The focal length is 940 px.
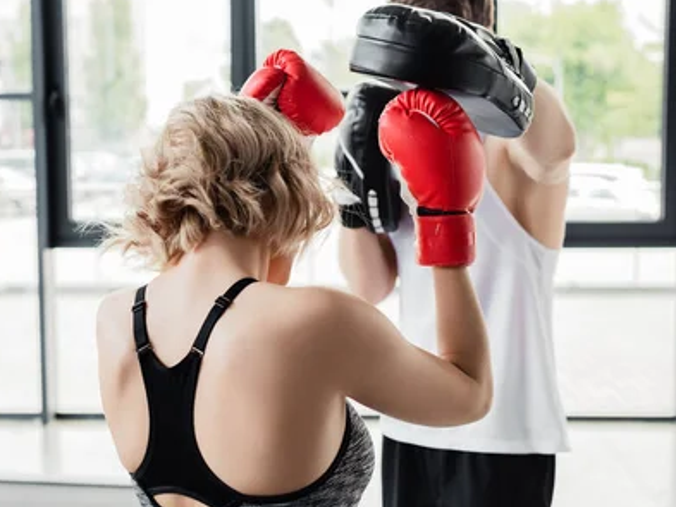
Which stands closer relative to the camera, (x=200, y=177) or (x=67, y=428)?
(x=200, y=177)

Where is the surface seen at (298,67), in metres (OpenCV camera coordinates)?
(-0.06, -0.28, 1.43)

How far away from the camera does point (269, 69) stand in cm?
143

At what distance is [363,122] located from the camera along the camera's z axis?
1.61 meters

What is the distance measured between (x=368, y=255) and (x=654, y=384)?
3371 mm

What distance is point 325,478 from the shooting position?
40.8 inches

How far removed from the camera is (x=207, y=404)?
100 centimetres

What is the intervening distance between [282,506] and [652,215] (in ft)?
12.4

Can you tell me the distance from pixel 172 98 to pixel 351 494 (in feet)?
12.0

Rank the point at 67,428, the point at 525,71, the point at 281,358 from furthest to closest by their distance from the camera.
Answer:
the point at 67,428, the point at 525,71, the point at 281,358

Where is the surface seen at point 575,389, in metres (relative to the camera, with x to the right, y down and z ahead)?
(1.16, 0.66, 4.62)

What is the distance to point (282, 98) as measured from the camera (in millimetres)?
1417

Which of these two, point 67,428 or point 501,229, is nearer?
point 501,229

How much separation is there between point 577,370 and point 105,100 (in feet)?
8.73

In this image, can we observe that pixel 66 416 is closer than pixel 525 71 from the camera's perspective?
No

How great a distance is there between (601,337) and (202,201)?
4.12 metres

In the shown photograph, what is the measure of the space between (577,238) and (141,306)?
3.55 m

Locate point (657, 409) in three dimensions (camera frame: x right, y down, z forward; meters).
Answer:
(1.54, 0.75, 4.58)

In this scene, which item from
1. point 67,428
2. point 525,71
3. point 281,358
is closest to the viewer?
point 281,358

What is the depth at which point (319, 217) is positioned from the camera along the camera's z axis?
1.11 meters

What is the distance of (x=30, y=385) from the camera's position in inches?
180

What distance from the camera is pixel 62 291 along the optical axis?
15.3 feet

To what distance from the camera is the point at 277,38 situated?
441 cm
